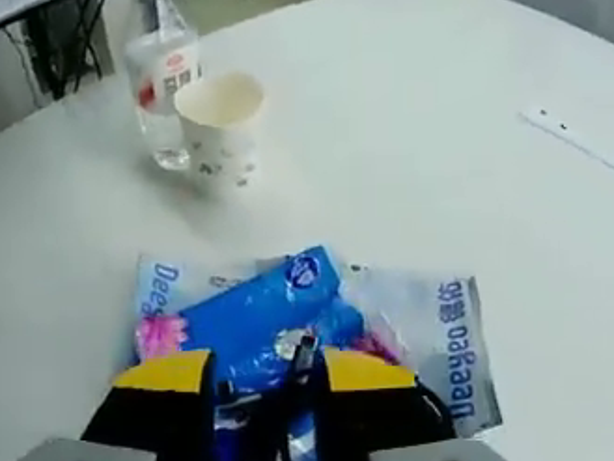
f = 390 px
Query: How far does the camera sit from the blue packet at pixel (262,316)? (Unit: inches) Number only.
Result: 8.7
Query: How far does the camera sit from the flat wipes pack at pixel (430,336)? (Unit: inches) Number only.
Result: 8.7
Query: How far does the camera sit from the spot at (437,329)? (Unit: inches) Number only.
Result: 8.8
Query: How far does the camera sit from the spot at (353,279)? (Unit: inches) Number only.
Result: 9.5
